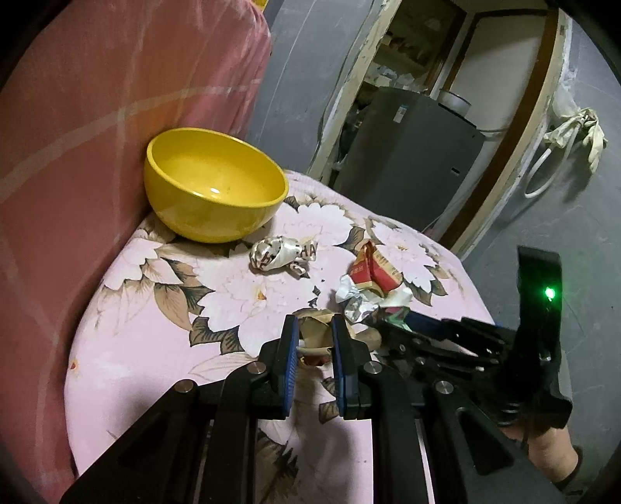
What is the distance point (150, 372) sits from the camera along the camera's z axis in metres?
0.103

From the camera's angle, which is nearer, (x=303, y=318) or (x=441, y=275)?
(x=303, y=318)

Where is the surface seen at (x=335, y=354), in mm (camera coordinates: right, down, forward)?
(10, 38, 91)

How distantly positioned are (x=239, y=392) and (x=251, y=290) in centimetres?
12.4

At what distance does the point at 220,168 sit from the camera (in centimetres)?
24.9

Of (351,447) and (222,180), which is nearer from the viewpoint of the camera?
(351,447)

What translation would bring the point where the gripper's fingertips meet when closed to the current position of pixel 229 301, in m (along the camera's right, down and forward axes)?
(-0.060, -0.005, 0.036)

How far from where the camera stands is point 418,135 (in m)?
0.904

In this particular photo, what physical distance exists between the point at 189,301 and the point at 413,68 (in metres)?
2.196

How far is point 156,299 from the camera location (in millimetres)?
138

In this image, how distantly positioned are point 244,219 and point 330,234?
11.6 cm

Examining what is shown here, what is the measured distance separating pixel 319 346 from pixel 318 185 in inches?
10.60

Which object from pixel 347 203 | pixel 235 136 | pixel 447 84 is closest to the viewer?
pixel 347 203

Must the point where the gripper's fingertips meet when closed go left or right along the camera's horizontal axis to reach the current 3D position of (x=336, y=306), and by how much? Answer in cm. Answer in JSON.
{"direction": "right", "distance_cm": 2.2}

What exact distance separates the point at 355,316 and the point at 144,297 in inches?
6.32

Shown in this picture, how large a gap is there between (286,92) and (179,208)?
0.526 meters

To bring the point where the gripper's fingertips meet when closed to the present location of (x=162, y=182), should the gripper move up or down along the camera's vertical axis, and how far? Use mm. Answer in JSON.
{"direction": "up", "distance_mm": 90}

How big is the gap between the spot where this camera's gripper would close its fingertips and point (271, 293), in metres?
0.071

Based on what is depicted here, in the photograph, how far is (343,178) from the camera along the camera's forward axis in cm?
146.5

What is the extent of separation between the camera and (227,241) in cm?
21.3

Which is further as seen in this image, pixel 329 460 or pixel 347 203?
pixel 347 203

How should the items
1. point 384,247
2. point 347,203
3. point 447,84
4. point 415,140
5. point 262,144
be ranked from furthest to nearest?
1. point 447,84
2. point 415,140
3. point 262,144
4. point 347,203
5. point 384,247

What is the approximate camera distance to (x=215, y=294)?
0.545 ft

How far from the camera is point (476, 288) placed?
2.941 feet

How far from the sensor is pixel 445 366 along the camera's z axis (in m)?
0.121

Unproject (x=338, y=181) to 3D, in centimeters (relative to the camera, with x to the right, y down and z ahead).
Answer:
(17.8, -53.7, 153.6)

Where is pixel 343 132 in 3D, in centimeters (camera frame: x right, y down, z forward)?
(21.8, -89.2, 147.2)
